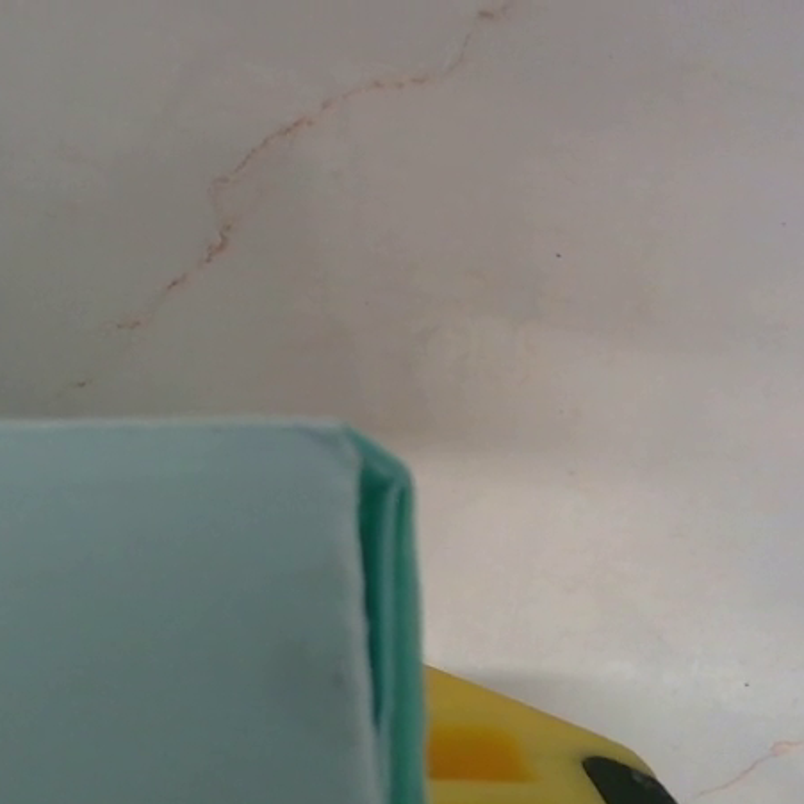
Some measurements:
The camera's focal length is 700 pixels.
<question>How much reach is still needed along the approach axis to get level with the thin brownish crack at (783,747)?</question>
<answer>Roughly 0.040 m.</answer>
<question>Exercise: find the lateral displacement from the fingertips to the thin brownish crack at (783,747).</question>
<answer>0.103 m to the right.</answer>
<question>Up or down in my own frame, to aim at the thin brownish crack at (783,747)?</question>
<answer>Down.</answer>
